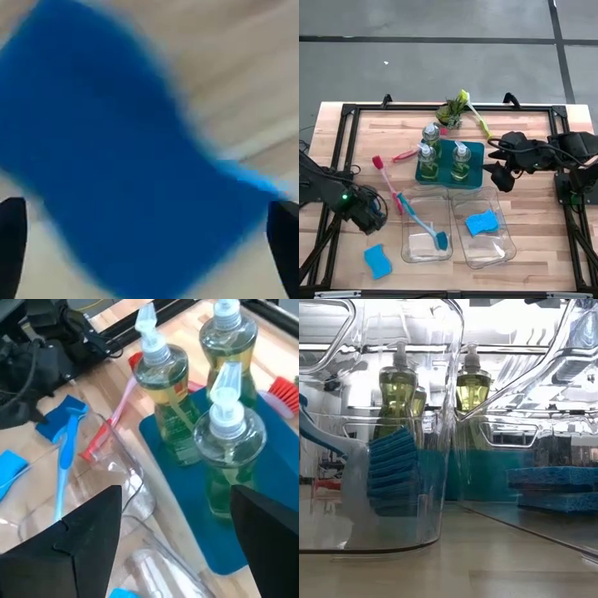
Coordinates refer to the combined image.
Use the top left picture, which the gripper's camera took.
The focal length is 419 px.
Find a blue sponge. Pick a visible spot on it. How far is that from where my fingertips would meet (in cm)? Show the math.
Where the fingertips would meet: pixel (155, 221), depth ≈ 11.0 cm
Blue sponge: pixel (107, 196), depth ≈ 15.3 cm
Ahead = object depth − fingertip depth = 15.3 − 11.0 = 4.3 cm
Right of the fingertips ≈ -1.3 cm
Down from the fingertips ≈ -0.1 cm
Straight-line distance = √(ahead² + right² + down²) = √(4.3² + (-1.3)² + (-0.1)²) = 4.5 cm
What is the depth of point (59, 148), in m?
0.15
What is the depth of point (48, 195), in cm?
15.4
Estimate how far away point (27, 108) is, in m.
0.14
